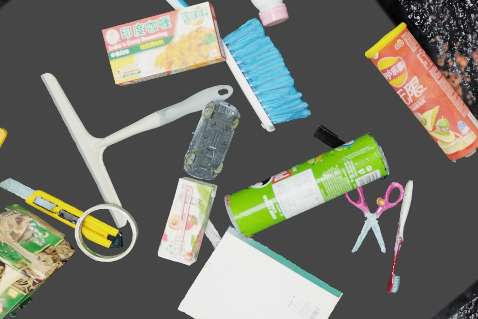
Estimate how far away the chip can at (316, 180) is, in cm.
68.5
